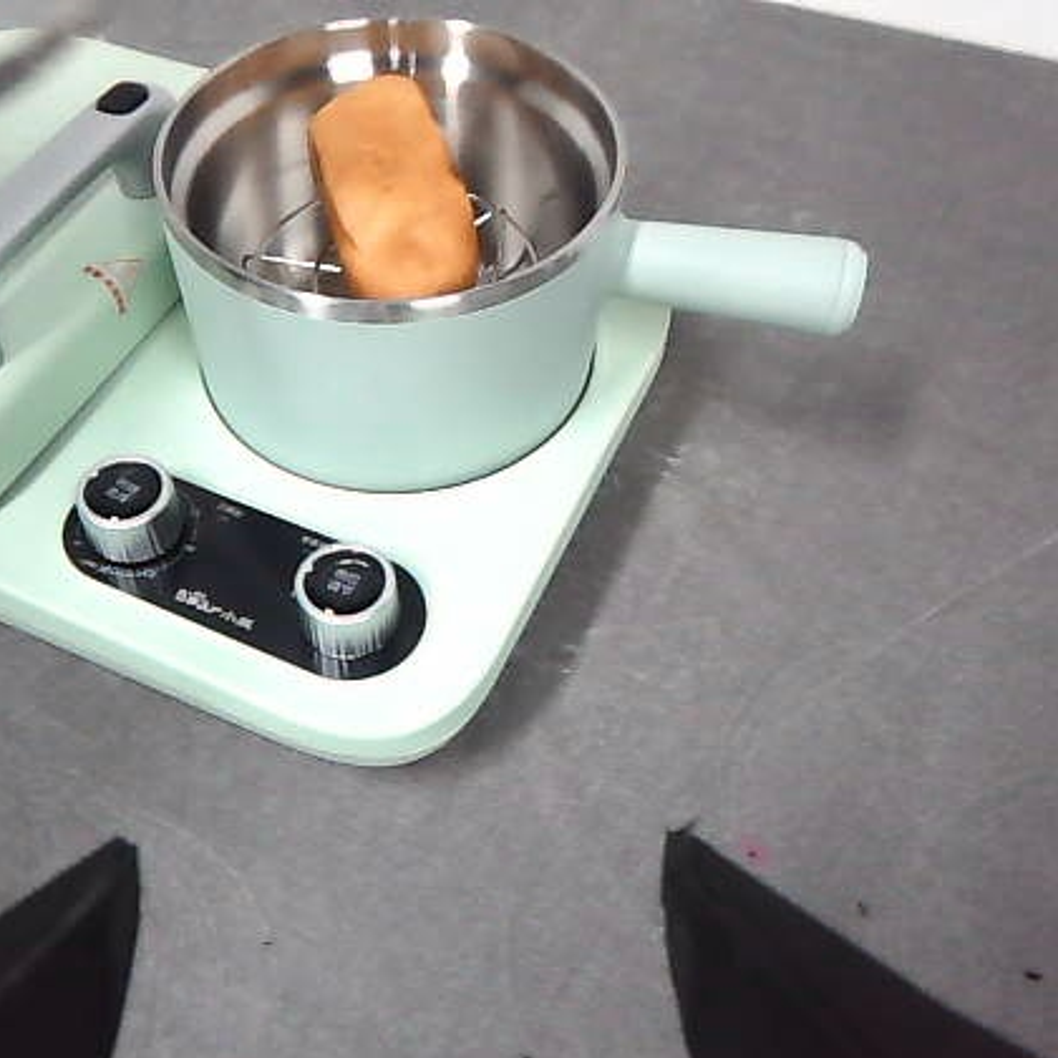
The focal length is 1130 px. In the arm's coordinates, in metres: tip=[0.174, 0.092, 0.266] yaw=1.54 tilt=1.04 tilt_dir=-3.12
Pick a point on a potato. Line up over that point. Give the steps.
Potato: pixel (396, 185)
Where the gripper would land: below the image
Offset right in the image: about -0.011 m
Offset up in the image: about 0.287 m
Image right, in the arm's axes = (cos(yaw), sin(yaw)) = (cos(1.54), sin(1.54)) = (0.031, 1.000)
Image up, in the arm's axes = (-sin(yaw), cos(yaw)) = (-1.000, 0.031)
Move = offset right * image right + offset up * image up = -0.011 * (0.031, 1.000) + 0.287 * (-1.000, 0.031) = (-0.287, -0.002) m
New position = tip + move = (0.174, 0.092) + (-0.287, -0.002) = (-0.113, 0.090) m
Length of the move = sqrt((-0.287)^2 + (-0.002)^2) = 0.287 m
Lined up already (within 0.02 m)? 0.287 >= 0.02, so no
